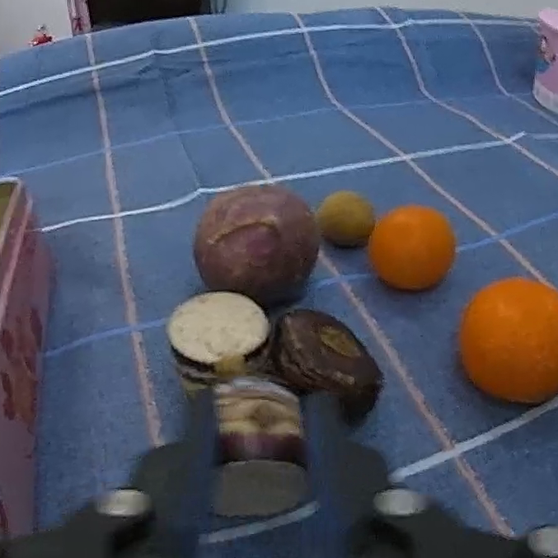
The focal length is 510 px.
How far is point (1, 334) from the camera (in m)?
0.147
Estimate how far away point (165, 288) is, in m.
0.214
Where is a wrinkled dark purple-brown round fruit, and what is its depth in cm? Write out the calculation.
Pixel: (256, 235)
Edges: (199, 223), (315, 260)
Size in the image = √((315 − 199)² + (260 − 223)²) = 122 px
Real size ≈ 4.6 cm
Distance = focal length × real size ÷ size in the image = 510 × 4.6 ÷ 122 = 19.2 cm
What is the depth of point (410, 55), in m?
0.398
